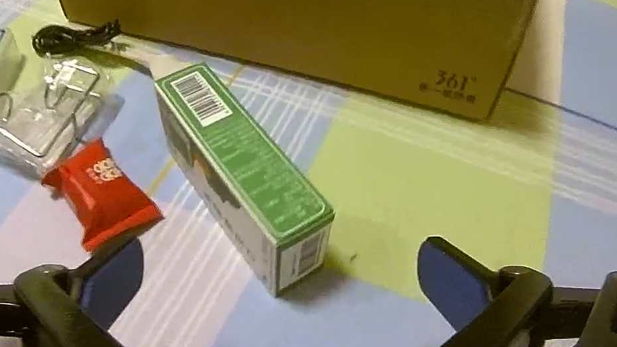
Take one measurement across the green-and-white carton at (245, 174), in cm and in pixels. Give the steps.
Actual span: about 13.2 cm
Opposite edges: (172, 72), (315, 271)
Span in the image = sqrt((315 - 172)^2 + (271 - 72)^2) = 245 px
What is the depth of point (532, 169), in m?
0.303
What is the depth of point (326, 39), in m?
0.322
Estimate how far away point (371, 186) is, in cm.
29.8
